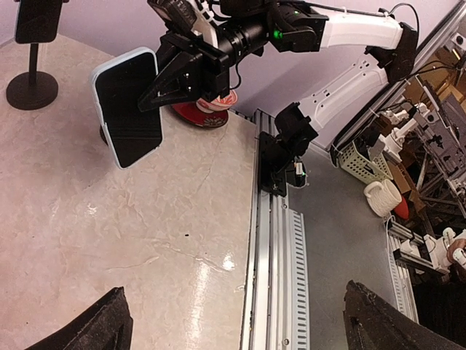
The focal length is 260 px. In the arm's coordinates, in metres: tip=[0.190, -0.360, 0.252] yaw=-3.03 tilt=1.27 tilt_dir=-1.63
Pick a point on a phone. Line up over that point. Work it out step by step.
Phone: at (120, 80)
Spot straight below the gripper: (141, 344)
Offset right in the picture ≈ -0.099 m
Offset up in the picture ≈ 0.194 m
Picture right, in the arm's axes = (cos(yaw), sin(yaw)) = (cos(-3.03), sin(-3.03)) = (-0.994, -0.111)
Picture up, in the arm's axes = (-sin(yaw), cos(yaw)) = (0.111, -0.994)
Move = offset right × picture right + offset up × picture up = -0.099 × (-0.994, -0.111) + 0.194 × (0.111, -0.994) = (0.120, -0.182) m
Goal = tip + move = (0.190, -0.360) + (0.120, -0.182) = (0.310, -0.542) m
Length of the move = √(0.120² + (-0.182)²) = 0.218 m
Already lined up (within 0.02 m)? 0.218 ≥ 0.02, so no
